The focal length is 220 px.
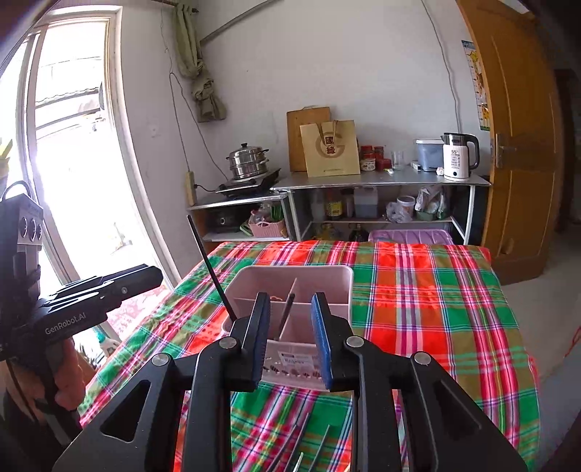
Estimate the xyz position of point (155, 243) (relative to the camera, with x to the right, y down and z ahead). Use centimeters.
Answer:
(-87.7, -0.3, 128.2)

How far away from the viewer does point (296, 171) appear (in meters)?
1.50

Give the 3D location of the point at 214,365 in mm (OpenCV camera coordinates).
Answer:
(-24, 40, 63)

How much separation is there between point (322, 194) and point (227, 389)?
1.43 m

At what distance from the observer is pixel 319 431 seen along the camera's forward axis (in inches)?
7.71

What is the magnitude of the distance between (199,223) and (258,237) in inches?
19.25

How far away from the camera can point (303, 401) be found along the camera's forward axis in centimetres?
23.8

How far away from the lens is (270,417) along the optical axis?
0.22 meters

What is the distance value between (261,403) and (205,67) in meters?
2.03

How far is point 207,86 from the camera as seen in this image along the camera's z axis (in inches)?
51.22

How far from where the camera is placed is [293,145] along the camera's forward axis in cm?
143.0

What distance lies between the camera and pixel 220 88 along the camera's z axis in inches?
54.30

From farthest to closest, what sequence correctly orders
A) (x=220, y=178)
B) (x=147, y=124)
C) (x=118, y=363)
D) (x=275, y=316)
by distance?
(x=220, y=178) > (x=147, y=124) > (x=118, y=363) > (x=275, y=316)

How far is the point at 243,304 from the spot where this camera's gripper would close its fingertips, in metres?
0.16

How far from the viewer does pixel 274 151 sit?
1536 millimetres

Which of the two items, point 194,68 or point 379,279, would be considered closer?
point 379,279

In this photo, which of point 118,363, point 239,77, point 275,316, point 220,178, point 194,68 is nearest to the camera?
point 275,316

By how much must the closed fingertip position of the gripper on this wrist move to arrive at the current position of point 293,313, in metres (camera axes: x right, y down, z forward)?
(0.004, 0.043, 0.120)

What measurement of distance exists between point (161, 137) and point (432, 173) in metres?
1.64

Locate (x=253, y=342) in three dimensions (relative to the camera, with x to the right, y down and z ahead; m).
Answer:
(-0.014, 0.038, 0.081)

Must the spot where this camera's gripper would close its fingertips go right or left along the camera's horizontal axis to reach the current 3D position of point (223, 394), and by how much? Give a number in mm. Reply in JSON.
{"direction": "left", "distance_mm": 21}

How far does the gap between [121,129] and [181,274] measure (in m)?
1.06

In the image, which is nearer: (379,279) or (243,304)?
(243,304)

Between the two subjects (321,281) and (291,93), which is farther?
(291,93)

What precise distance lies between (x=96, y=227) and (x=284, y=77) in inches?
123.12

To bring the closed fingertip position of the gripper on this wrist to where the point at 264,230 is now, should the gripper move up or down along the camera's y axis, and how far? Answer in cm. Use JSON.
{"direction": "up", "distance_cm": 11.6}

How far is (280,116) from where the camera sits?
55.08 inches
